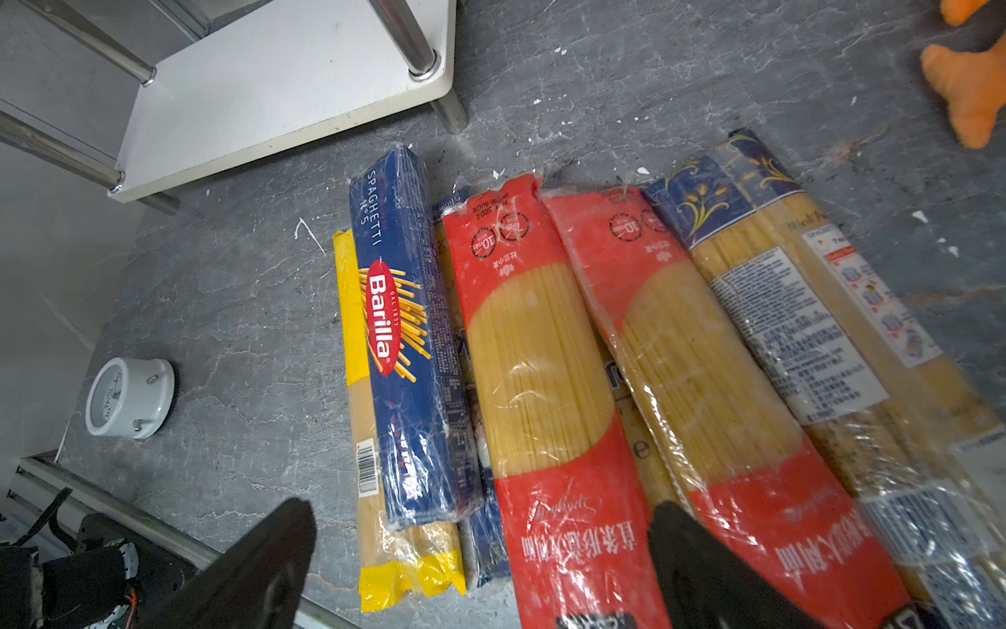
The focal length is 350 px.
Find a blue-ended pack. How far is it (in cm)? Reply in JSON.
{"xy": [417, 383], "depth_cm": 23.1}
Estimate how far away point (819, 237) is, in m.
0.203
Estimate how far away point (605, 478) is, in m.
0.185
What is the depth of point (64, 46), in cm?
52.2
